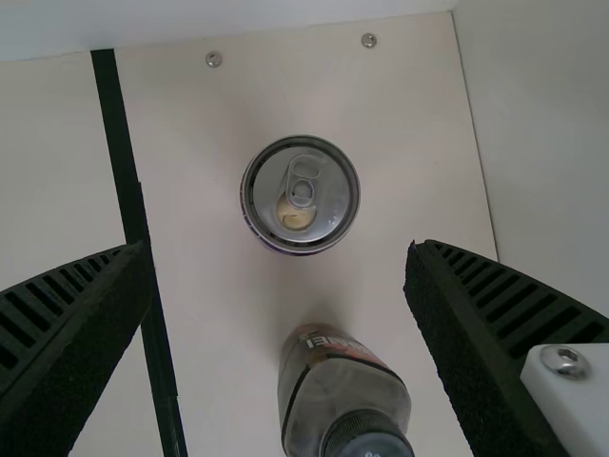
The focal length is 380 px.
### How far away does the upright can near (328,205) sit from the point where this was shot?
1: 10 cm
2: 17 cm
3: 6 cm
2

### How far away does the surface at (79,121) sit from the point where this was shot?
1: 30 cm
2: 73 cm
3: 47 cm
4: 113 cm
1

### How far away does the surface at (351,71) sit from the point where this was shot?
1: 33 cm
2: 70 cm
1

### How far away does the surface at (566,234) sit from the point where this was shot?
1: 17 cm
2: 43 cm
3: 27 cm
3

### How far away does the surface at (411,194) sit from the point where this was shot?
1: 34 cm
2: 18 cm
1

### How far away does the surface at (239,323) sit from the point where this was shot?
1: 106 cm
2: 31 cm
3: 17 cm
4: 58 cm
2

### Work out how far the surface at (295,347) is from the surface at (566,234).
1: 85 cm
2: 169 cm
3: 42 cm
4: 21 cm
4

